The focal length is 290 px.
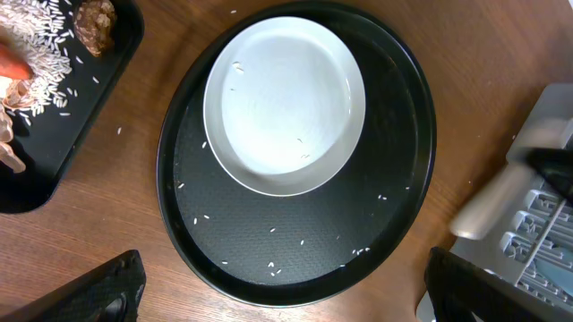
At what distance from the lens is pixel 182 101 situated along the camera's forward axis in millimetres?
267

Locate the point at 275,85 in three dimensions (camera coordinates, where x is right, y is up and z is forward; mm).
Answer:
(-14, 81, 310)

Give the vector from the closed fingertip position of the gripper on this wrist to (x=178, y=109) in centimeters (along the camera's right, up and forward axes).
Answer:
(-10.0, 8.2, 17.1)

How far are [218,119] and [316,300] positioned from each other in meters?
0.274

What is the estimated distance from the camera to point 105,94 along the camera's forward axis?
0.253 meters

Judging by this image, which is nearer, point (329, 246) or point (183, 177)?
point (183, 177)

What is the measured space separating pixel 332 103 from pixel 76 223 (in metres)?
0.292

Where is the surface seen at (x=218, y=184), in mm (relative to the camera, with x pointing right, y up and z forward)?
(-75, -25, 315)

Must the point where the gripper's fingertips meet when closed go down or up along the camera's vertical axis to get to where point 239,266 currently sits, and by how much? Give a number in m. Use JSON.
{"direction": "down", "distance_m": 0.093}

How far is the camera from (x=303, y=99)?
0.327 meters

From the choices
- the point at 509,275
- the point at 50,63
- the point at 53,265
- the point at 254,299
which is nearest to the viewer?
the point at 50,63

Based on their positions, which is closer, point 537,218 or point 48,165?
point 48,165

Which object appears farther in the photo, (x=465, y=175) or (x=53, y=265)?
(x=465, y=175)

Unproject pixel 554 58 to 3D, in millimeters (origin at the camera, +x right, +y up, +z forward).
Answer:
(477, 185, 516)

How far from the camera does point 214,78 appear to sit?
28.1cm

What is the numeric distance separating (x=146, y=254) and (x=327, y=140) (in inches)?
9.23

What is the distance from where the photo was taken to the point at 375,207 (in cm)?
41.6

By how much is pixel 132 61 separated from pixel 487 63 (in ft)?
1.614

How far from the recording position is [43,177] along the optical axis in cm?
25.0

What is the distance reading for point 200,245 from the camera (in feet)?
1.052

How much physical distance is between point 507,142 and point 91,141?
62.5 cm

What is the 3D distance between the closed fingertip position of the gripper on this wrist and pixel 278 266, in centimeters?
29.6

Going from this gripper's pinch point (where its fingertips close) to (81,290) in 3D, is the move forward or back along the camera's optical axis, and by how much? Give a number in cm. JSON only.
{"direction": "back", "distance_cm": 2.8}

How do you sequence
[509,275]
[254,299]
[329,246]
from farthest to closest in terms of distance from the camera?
[509,275] > [329,246] > [254,299]

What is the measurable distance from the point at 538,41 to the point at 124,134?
2.102ft

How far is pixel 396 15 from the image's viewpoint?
0.361 meters

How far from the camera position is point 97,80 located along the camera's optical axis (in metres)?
0.248
